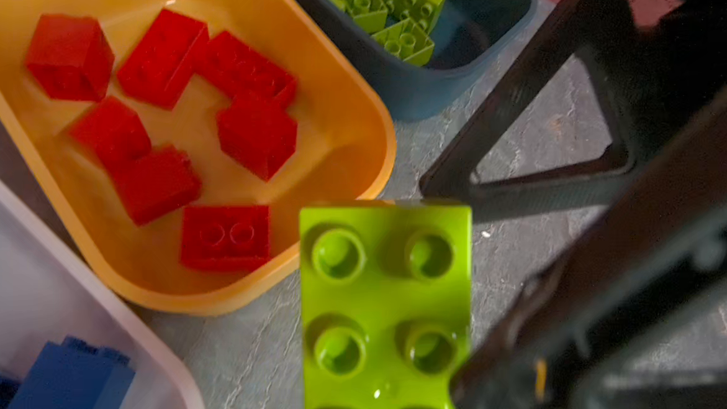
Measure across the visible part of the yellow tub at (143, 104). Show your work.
Actual span ≈ 16.5 cm
Endpoints: (37, 178), (293, 1)
Apparent span = √((293 − 37)² + (178 − 1)²) = 311 px
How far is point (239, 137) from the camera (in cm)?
25.5
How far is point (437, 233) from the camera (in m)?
0.08
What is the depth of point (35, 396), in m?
0.18
